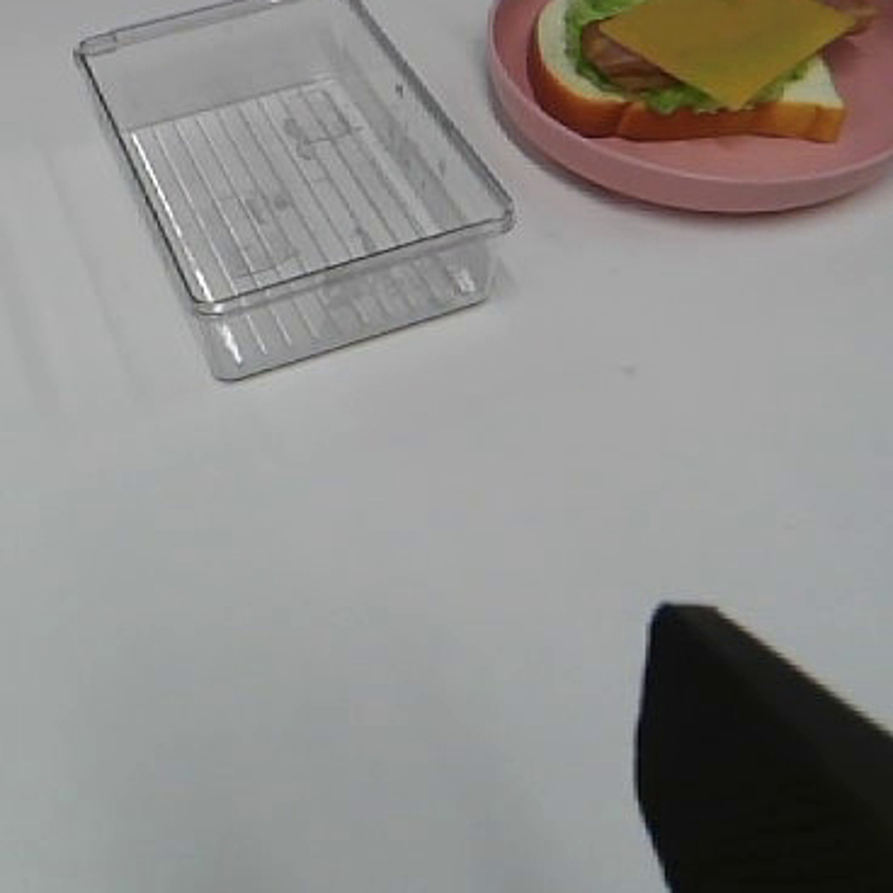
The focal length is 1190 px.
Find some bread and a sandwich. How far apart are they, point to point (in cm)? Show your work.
Bread: at (809, 110), depth ≈ 54.0 cm
Sandwich: at (668, 44), depth ≈ 55.3 cm
Gap in the image plane ≈ 6.7 cm
Depth gap = 55.3 - 54.0 = 1.3 cm
Total distance = √(gap in the image plane² + depth gap²) = √(6.7² + 1.3²) = 6.8 cm
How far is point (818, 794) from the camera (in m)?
0.09
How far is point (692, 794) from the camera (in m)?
0.11
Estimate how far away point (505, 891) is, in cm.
34.3
